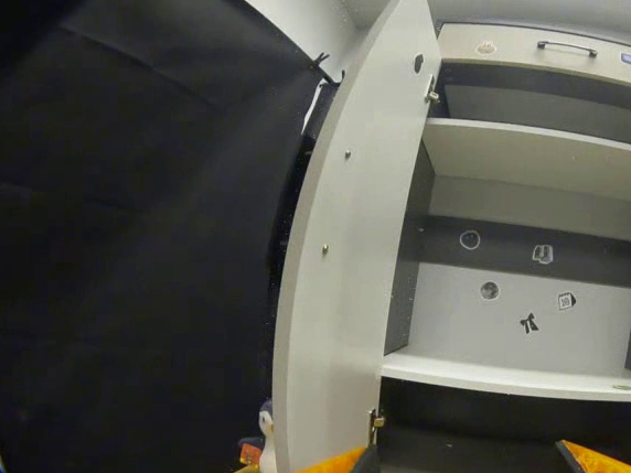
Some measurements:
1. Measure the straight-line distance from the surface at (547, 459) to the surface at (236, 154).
Close to 112.8 centimeters.
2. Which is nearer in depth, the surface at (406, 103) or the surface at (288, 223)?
Looks like the surface at (406, 103).
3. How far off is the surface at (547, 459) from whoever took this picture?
Looks like 39.5 centimeters.
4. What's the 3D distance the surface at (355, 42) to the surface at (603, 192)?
180.9 centimeters
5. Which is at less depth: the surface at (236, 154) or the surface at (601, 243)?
Should be the surface at (601, 243).
